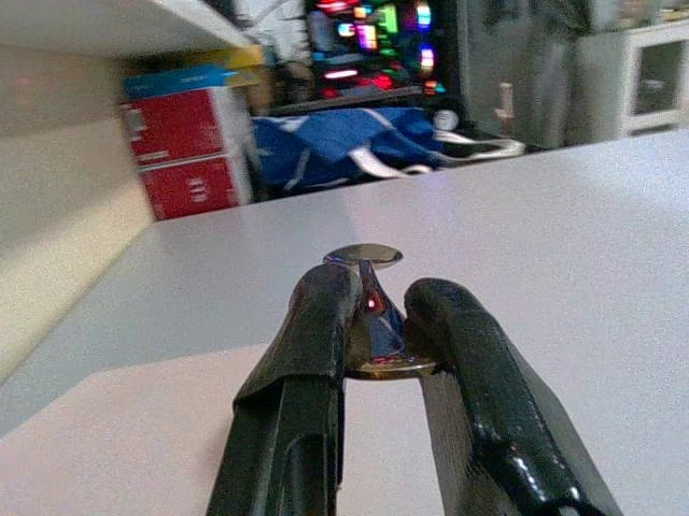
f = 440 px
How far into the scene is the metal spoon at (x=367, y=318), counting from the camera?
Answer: 0.108 m
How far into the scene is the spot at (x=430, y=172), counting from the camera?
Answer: 0.768 m
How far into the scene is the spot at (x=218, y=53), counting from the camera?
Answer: 0.829 m
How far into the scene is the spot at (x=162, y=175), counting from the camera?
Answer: 0.745 m
